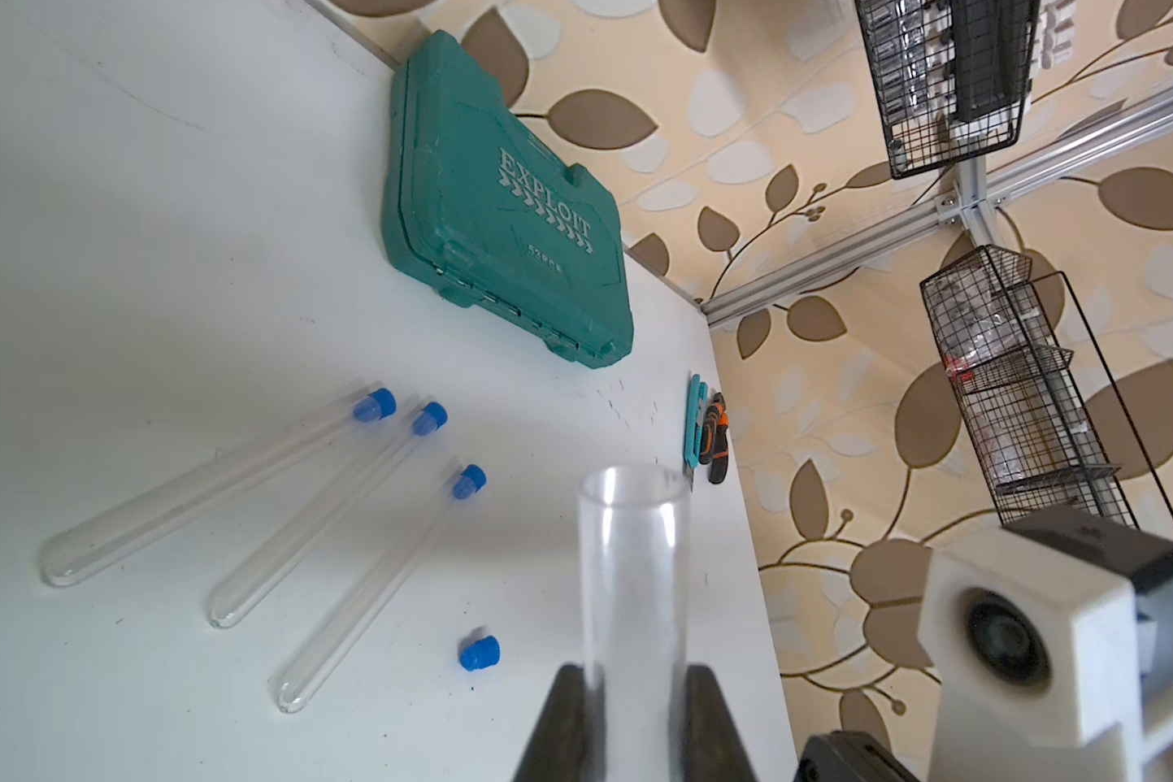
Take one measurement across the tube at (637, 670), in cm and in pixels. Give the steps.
Real size: about 1.4 cm
Edges: (584, 670), (684, 670)
Size in pixels = 684 - 584 = 100 px
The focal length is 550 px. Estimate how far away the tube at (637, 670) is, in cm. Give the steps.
Distance = focal length * real size / size in pixels = 550 * 1.4 / 100 = 7.7 cm
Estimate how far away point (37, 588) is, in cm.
19.4
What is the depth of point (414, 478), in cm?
34.0
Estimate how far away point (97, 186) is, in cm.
24.5
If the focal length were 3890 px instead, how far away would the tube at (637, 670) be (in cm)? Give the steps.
Distance = focal length * real size / size in pixels = 3890 * 1.4 / 100 = 54.5 cm
